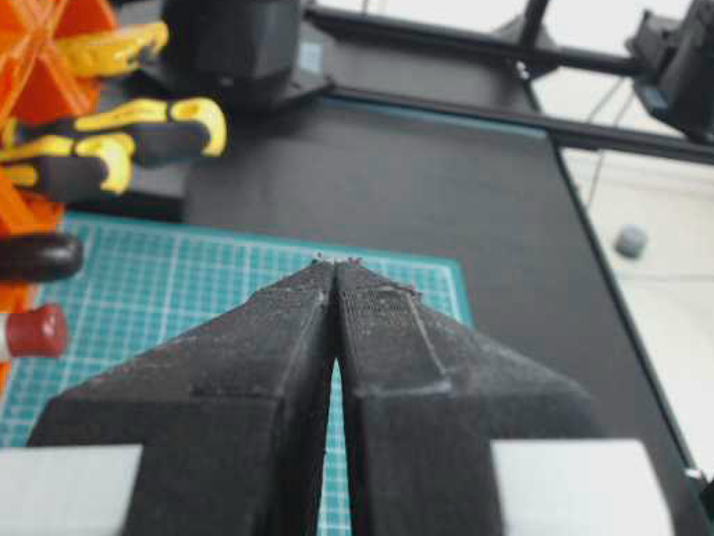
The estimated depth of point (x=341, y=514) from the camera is 0.45m.
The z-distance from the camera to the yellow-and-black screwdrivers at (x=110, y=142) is 0.37m.
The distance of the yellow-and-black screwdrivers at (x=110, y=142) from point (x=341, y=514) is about 0.22m.
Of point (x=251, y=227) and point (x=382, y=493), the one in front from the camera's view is point (x=382, y=493).
